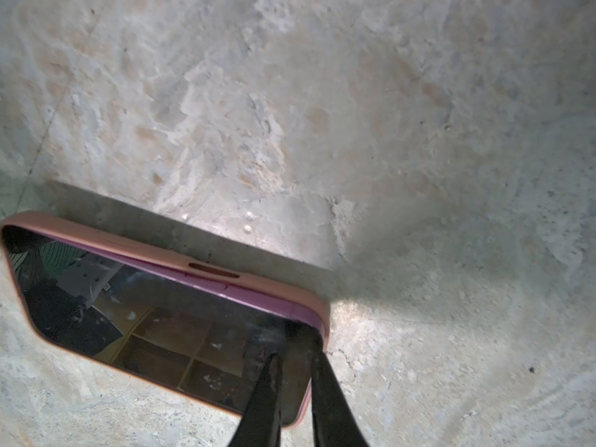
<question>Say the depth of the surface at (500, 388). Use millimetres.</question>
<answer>112mm</answer>
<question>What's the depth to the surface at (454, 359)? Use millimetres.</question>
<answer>112mm</answer>
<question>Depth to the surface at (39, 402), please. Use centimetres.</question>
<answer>17.3cm</answer>
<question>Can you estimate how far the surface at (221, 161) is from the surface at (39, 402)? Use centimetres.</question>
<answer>21.1cm</answer>
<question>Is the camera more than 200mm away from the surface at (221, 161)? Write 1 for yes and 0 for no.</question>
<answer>0</answer>
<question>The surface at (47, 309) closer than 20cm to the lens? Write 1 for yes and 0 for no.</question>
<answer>1</answer>
